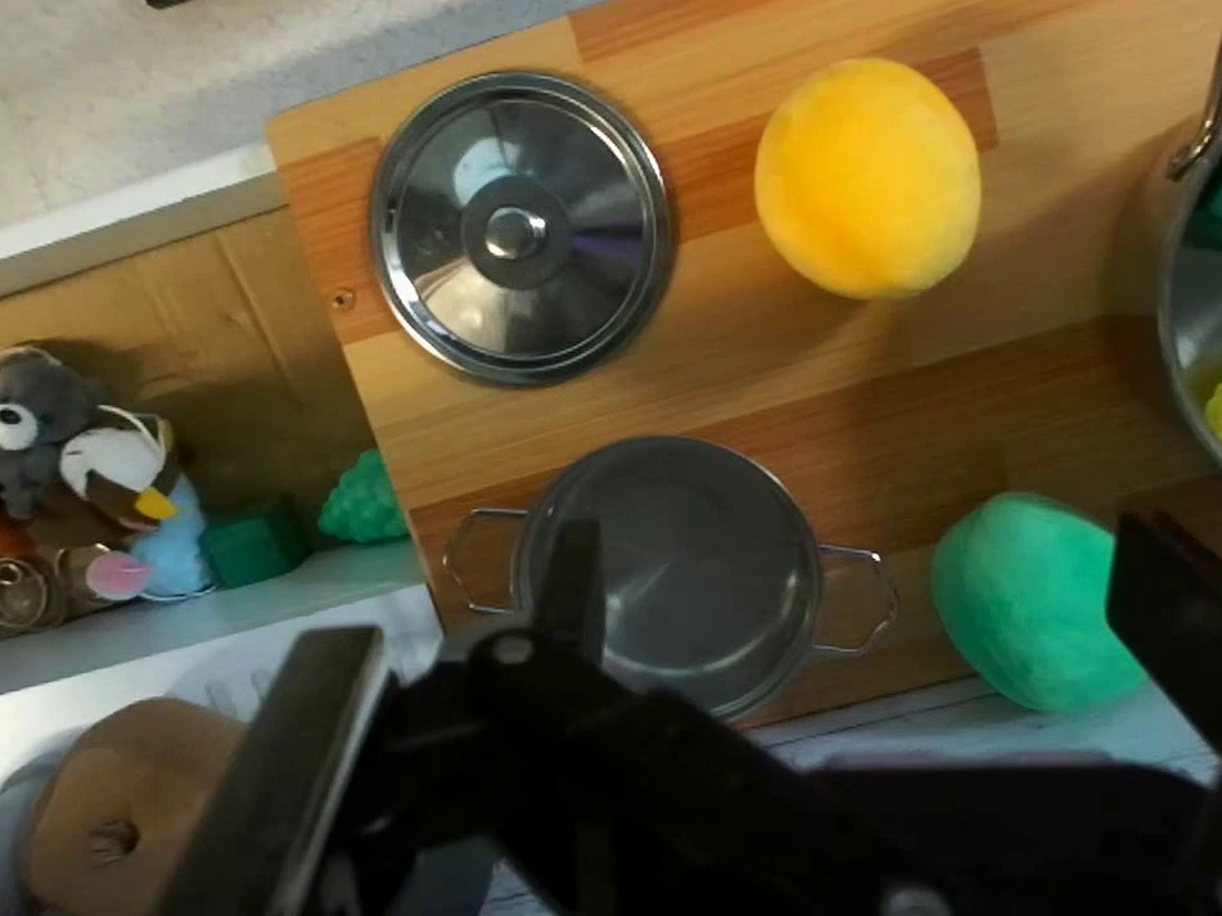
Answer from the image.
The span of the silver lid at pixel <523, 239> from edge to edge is 10.6 cm.
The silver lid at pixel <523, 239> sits 33.0 cm from the camera.
